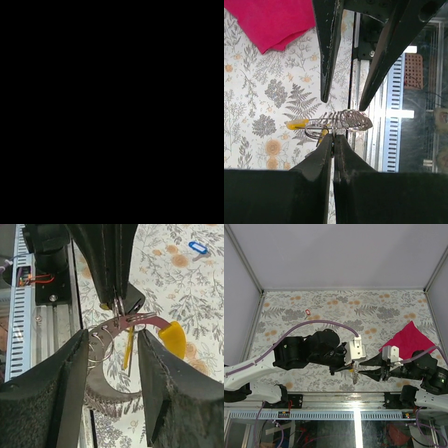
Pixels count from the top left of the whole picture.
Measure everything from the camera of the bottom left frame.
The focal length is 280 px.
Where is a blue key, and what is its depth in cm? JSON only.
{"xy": [197, 248], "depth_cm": 65.5}
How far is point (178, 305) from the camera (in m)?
0.553
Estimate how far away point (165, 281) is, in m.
0.591
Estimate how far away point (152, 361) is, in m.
0.098
